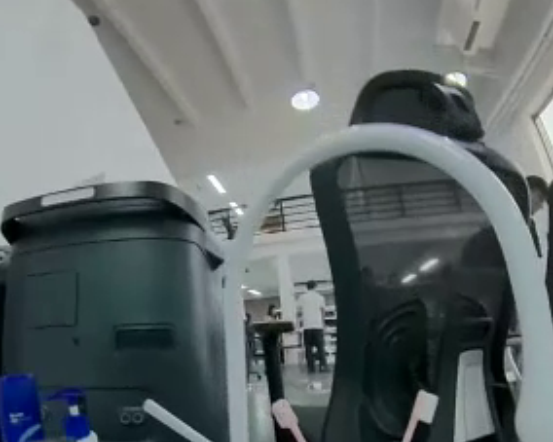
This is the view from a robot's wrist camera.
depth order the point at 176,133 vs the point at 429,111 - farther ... the point at 176,133
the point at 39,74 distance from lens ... 171 cm
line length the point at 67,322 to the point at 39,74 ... 216 cm
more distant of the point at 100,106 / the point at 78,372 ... the point at 100,106
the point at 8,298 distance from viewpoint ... 52 cm
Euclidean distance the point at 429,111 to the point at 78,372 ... 86 cm
